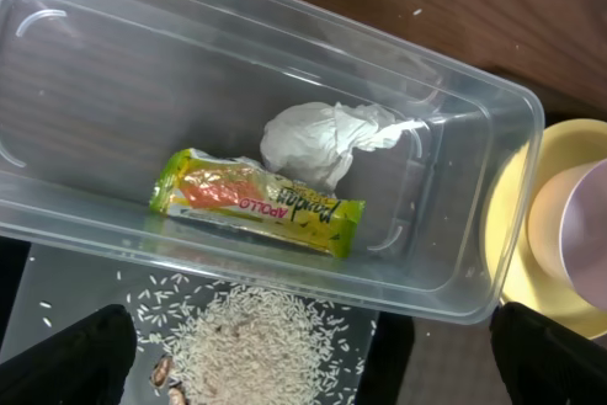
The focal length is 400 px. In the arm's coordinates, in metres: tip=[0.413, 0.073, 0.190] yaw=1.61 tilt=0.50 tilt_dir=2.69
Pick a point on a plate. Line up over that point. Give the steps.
Plate: pixel (582, 140)
Going straight down, the gripper lands at: (243, 228)
Offset right in the picture ≈ 0.281 m
Offset up in the picture ≈ 0.067 m
Picture right, in the arm's axes = (cos(yaw), sin(yaw)) = (cos(1.61), sin(1.61)) = (-0.039, 0.999)
Picture up, in the arm's axes = (-sin(yaw), cos(yaw)) = (-0.999, -0.039)
Move = offset right × picture right + offset up × picture up = 0.281 × (-0.039, 0.999) + 0.067 × (-0.999, -0.039) = (-0.078, 0.278) m
New position = tip + move = (0.413, 0.073) + (-0.078, 0.278) = (0.335, 0.351) m
Length of the move = √((-0.078)² + 0.278²) = 0.289 m
Lined up to begin with (within 0.02 m)? 0.289 ≥ 0.02, so no
